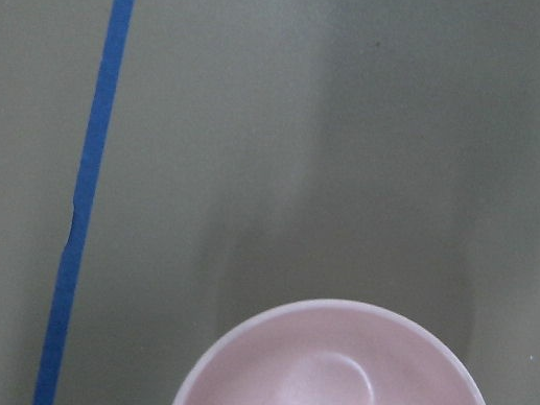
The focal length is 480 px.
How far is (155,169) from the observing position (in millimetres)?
240

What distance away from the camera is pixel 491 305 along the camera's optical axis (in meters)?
0.232

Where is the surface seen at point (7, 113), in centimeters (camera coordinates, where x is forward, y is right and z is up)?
(24.3, -12.9, 4.4)

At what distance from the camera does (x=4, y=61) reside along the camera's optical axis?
0.243 meters

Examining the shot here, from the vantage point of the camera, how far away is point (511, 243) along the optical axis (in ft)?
0.761

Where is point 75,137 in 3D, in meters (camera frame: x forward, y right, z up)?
(0.241, -0.095, 0.032)

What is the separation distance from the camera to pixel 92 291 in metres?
0.241

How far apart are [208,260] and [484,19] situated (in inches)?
7.10

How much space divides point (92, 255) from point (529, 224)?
0.706ft

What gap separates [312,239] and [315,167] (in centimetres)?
3.5

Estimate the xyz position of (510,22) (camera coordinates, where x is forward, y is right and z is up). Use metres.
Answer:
(0.232, 0.118, 0.089)

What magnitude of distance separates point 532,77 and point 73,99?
22.6cm

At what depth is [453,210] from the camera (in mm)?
233

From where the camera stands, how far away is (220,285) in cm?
23.8

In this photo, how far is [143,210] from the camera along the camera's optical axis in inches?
9.44

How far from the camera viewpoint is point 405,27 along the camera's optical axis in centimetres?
23.4

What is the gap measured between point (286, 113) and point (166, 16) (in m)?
0.076

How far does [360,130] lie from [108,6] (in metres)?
0.139
